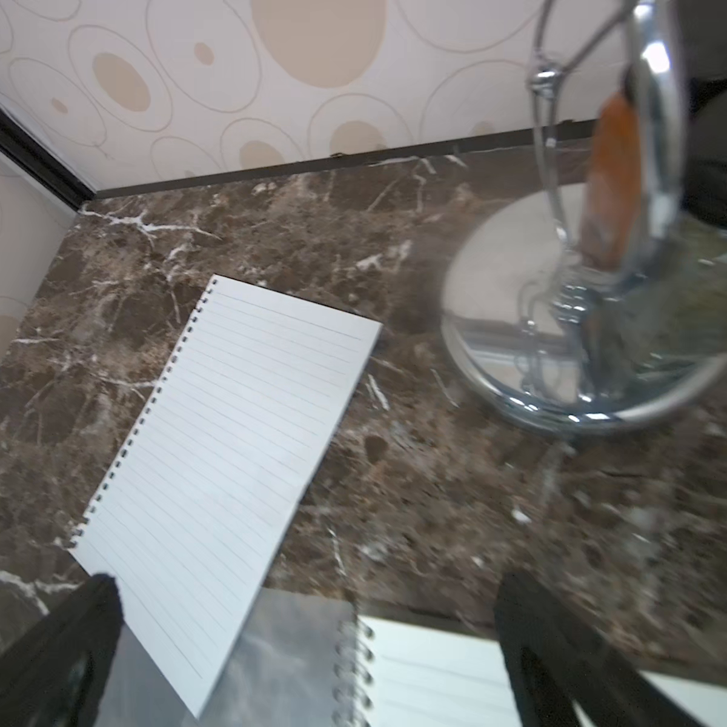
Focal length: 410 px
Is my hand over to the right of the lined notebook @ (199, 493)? Yes
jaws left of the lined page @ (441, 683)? Yes
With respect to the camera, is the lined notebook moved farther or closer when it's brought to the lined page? Closer
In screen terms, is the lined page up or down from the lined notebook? Down
